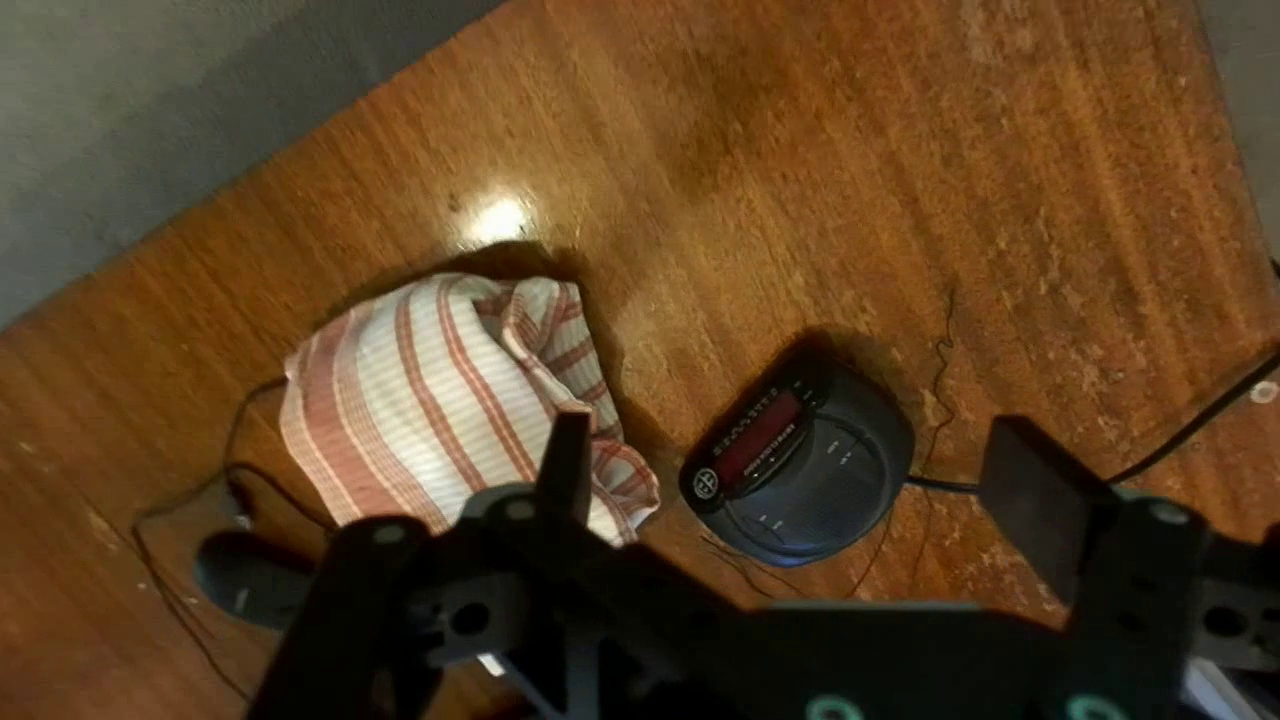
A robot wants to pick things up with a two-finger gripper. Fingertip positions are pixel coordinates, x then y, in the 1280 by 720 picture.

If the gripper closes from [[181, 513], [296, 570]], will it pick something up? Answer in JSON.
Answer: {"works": false, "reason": "finger_hits_object"}

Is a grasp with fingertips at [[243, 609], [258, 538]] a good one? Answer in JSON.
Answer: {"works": true}

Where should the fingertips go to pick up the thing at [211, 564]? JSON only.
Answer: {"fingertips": [[192, 555], [310, 592]]}

